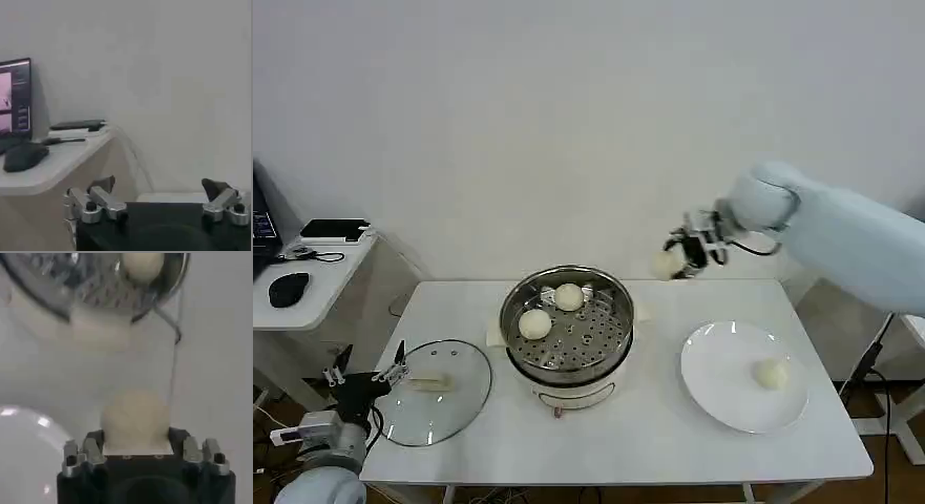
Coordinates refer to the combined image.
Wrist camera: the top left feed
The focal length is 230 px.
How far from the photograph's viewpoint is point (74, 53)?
0.70 m

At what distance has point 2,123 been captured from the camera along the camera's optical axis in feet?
2.46

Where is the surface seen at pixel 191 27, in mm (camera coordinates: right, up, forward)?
(175, 259, 582)

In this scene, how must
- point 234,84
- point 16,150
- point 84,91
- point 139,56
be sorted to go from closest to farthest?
point 16,150
point 234,84
point 139,56
point 84,91

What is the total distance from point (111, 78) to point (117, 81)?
0.068 feet

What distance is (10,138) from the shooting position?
72.5cm

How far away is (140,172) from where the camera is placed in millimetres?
689

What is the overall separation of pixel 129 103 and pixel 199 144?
0.23m

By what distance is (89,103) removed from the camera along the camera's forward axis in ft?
2.33

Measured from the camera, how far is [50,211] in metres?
0.81

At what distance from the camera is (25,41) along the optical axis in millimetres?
753

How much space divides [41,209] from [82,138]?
1.267ft

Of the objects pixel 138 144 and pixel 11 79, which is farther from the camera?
pixel 11 79

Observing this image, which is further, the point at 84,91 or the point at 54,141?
the point at 84,91

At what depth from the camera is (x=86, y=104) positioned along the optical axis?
0.71 metres

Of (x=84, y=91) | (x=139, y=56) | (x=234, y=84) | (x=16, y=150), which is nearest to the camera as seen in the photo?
(x=16, y=150)

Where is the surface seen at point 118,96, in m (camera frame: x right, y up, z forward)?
(-0.017, 0.086, 0.677)

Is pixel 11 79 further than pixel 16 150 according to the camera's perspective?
Yes

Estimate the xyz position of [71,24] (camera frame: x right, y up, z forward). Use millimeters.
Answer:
(-157, 301, 693)

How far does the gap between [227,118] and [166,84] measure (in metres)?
0.19

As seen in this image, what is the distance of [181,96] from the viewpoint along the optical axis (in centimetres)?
61.8

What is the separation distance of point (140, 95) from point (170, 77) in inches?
3.97

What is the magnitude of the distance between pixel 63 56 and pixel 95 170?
0.37 m
